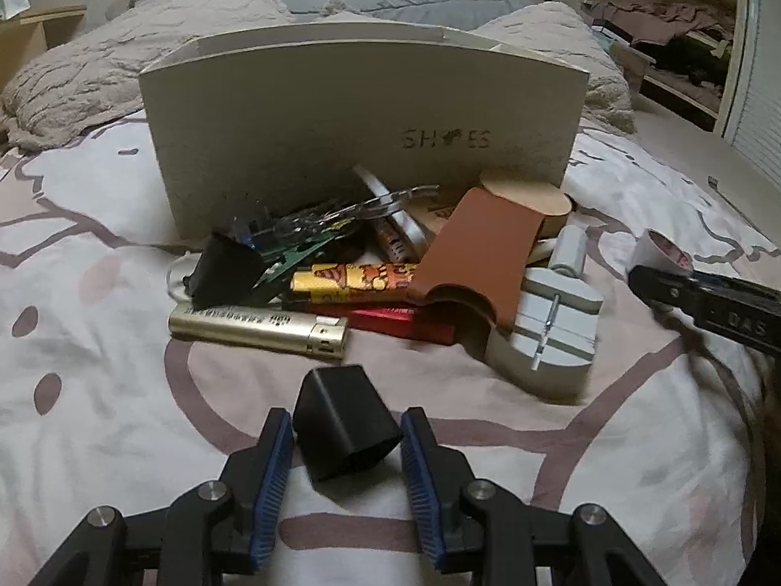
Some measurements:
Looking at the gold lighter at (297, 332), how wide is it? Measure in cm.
~1.6 centimeters
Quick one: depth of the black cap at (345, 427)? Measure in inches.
~4.1 inches
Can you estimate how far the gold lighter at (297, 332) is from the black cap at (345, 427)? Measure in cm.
~5.9 centimeters
